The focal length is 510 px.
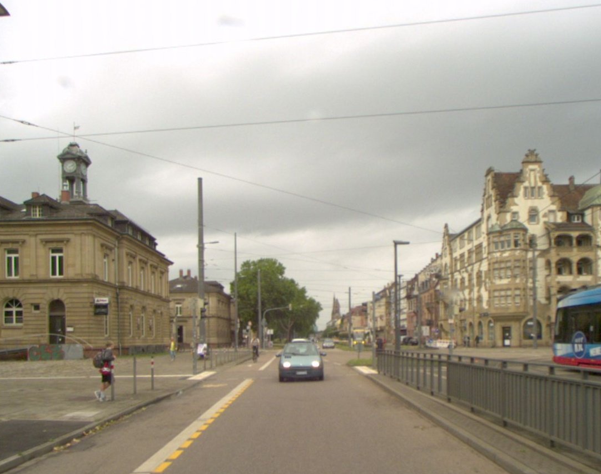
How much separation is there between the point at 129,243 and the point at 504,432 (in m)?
41.3

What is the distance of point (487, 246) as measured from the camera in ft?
237

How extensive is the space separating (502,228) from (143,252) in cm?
4531

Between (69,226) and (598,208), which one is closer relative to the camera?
(69,226)

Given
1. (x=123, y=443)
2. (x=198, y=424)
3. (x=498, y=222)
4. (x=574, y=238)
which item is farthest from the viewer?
(x=498, y=222)

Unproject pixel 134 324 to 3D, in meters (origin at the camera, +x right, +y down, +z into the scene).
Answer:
(-14.79, 7.93, 44.27)

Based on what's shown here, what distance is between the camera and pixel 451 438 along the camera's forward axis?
7.19 m

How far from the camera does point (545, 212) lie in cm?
6709

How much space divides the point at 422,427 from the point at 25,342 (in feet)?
118

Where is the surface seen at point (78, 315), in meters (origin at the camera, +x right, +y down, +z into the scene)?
(-16.29, 5.86, 36.69)

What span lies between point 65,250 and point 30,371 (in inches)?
517

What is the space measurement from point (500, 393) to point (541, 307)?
64.6 metres

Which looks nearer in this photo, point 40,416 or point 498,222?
point 40,416

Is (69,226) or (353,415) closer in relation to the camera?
(353,415)

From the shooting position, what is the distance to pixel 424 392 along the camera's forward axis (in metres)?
11.6

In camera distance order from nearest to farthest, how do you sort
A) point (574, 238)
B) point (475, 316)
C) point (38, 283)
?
1. point (38, 283)
2. point (574, 238)
3. point (475, 316)

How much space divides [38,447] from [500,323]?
6611cm

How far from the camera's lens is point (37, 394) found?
15044 mm

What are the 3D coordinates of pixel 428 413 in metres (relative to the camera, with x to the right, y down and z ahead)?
(2.57, 3.53, 9.65)

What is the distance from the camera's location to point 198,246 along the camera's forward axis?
126ft

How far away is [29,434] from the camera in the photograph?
856 centimetres

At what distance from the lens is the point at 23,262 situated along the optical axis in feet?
123

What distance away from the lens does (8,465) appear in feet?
20.9
